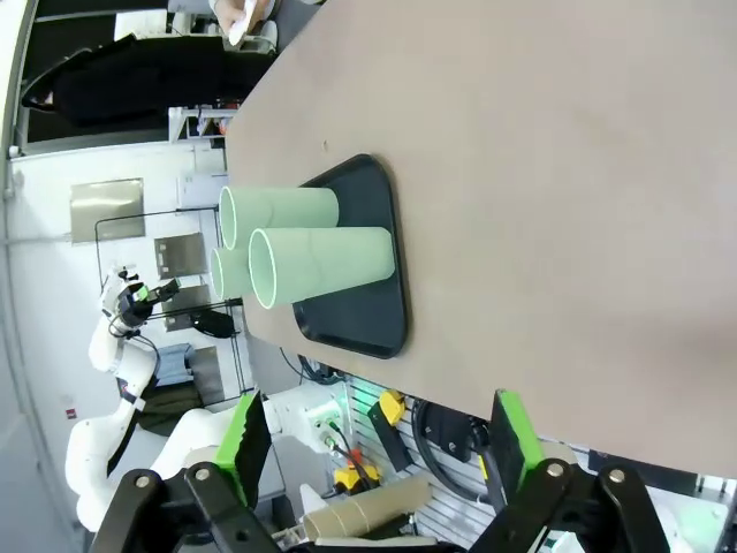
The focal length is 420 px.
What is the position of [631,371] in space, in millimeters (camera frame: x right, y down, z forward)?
(198, 62, 271)

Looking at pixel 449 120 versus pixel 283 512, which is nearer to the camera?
pixel 449 120

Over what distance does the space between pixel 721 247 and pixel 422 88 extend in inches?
13.12

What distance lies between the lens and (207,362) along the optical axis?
4156 millimetres

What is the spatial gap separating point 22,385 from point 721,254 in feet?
15.561

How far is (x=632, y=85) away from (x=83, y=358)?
4.581 m

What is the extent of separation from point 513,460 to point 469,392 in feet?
1.087

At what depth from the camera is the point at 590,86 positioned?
0.260 m

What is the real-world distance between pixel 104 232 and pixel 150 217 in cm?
52.1

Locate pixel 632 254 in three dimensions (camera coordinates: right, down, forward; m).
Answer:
(0.189, -0.026, 0.261)

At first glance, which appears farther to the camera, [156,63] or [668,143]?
[156,63]

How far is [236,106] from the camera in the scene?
9.764ft

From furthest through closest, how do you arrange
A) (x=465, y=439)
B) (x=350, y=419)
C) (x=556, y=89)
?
(x=350, y=419) > (x=465, y=439) > (x=556, y=89)

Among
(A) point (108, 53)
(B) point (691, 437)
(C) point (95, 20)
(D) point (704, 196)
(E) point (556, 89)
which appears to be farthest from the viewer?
(C) point (95, 20)

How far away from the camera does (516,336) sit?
14.41 inches

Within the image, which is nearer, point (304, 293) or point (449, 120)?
point (449, 120)

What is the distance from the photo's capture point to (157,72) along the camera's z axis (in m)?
1.820

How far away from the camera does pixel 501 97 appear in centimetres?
33.3

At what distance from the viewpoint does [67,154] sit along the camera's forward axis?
11.222ft

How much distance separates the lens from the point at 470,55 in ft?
1.148

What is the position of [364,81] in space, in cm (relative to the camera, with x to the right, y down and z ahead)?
(-0.8, -27.1, 49.8)

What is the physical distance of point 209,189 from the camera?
157.17 inches

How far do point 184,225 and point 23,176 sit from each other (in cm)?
197.8
